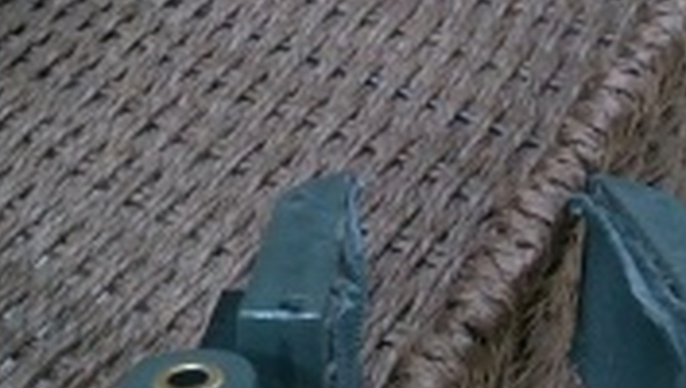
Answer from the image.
So how far is point (145,164) from point (366,83) in centimeters? Answer in JSON.
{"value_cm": 7.1}
which one is more distant point (36,133) or point (238,386)
Answer in JSON.
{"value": "point (36,133)"}
Work out which of point (649,141) and point (366,83) is closer to the camera. Answer in JSON.
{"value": "point (649,141)"}
Is point (145,164) in front of point (436,358), as seen from the camera? Answer in JSON.
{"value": false}
Can you measure point (436,358) to point (436,122) in centimeters? Answer in JSON.
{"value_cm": 16.6}
How long would a straight line from point (649,141) to point (238,386) be in centimeters? Answer in JSON.
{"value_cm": 9.1}
At what distance from the camera does point (436,122) appear in centimeters? Answer in JSON.
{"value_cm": 24.7}
